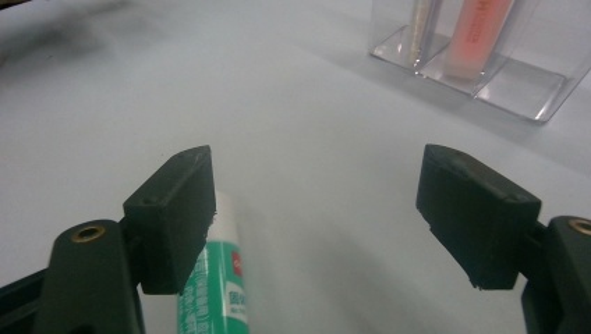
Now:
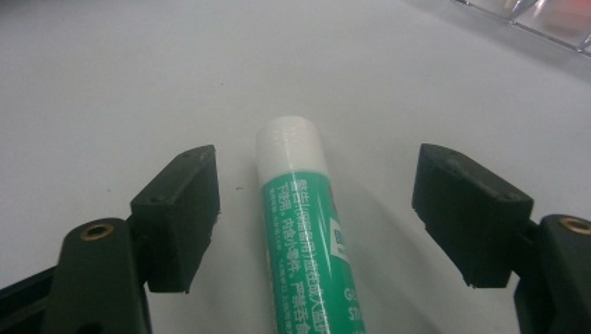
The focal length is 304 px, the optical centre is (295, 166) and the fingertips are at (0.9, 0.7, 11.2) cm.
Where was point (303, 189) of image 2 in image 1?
[205, 258]
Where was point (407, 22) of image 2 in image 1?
[330, 81]
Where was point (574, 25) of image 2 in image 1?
[466, 75]
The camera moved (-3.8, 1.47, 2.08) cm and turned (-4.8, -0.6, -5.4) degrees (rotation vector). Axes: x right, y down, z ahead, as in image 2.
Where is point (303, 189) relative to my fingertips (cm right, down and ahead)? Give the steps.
Match in image 1: (205, 258)
Lens distortion: small
With the camera's turn undone = (205, 258) rotated by (4.8, 0.6, 5.4) degrees = (203, 222)
Shift in x = 203 − 303 = -100 px
Pixels from centre = 203 − 295 = -92 px
Depth = (focal length × move right − pixels from centre × move ahead) / shift = (304 × (-3.8) − (-92) × 2.08) / (-100) = (-1155.2 − (-191.36)) / (-100) = -963.84 / (-100) = 9.6 cm
Right of the camera = (x − centre x) × depth / focal length = (303 − 295) × 9.6 / 304 = 0.3 cm
Down from the camera = (y − centre y) × depth / focal length = (189 − 166) × 9.6 / 304 = 0.7 cm
Offset = (right, down, depth) − fingertips = (0.3, 0.7, 9.6) − (0.9, 0.7, 11.2) = (-0.6, 0.0, -1.6) cm
Is that point where the fingertips would close? yes
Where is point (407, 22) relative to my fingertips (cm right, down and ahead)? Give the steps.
Match in image 1: (330, 81)
Lens distortion: small
With the camera's turn undone = (330, 81) rotated by (4.8, 0.6, 5.4) degrees = (344, 57)
Shift in x = 344 − 407 = -63 px
Pixels from centre = 344 − 295 = 49 px
Depth = (focal length × move right − pixels from centre × move ahead) / shift = (304 × (-3.8) − 49 × 2.08) / (-63) = (-1155.2 − 101.92) / (-63) = -1257.12 / (-63) = 20.0 cm
Right of the camera ≈ 7.5 cm
Down from the camera ≈ -9.6 cm
Offset = (right, down, depth) − fingertips = (7.5, -9.6, 20.0) − (0.9, 0.7, 11.2) = (6.6, -10.3, 8.8) cm
Is that point where the fingertips would close? no
